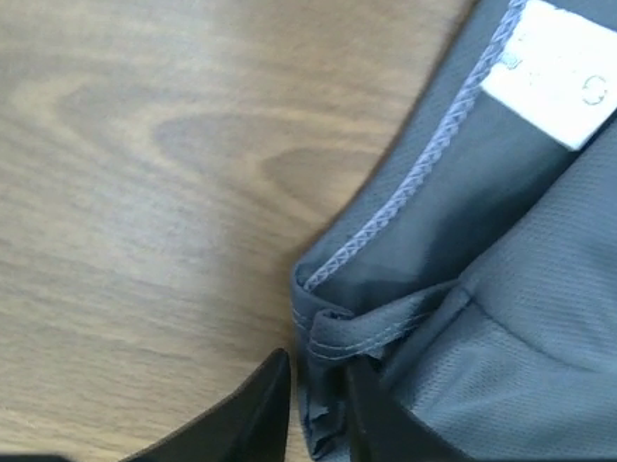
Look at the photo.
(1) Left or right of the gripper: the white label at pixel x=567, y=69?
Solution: right
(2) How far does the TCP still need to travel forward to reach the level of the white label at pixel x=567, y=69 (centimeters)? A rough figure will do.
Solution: approximately 3 centimeters
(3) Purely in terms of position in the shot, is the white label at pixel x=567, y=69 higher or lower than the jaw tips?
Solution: higher
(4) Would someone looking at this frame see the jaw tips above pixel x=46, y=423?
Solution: yes
